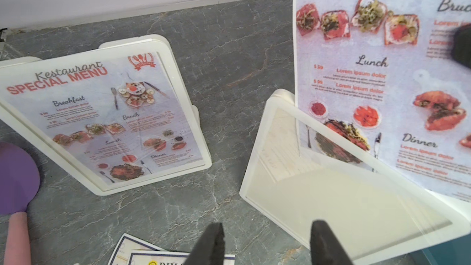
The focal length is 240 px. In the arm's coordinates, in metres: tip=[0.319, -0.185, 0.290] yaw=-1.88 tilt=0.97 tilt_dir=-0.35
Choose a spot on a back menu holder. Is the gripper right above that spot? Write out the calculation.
Back menu holder: pixel (84, 119)
Going straight down, the gripper lands at: (251, 239)
Gap right in the picture ≈ -0.179 m
Gap up in the picture ≈ 0.103 m
Picture right, in the arm's axes = (cos(yaw), sin(yaw)) = (cos(-1.88), sin(-1.88)) = (-0.304, -0.953)
Picture up, in the arm's axes = (-sin(yaw), cos(yaw)) = (0.953, -0.304)
Move = gap right × picture right + gap up × picture up = -0.179 × (-0.304, -0.953) + 0.103 × (0.953, -0.304) = (0.153, 0.139) m
Goal = tip + move = (0.319, -0.185) + (0.153, 0.139) = (0.472, -0.046) m
Distance to move = √(0.153² + 0.139²) = 0.207 m
Lined up (within 0.02 m)? 0.207 ≥ 0.02, so no
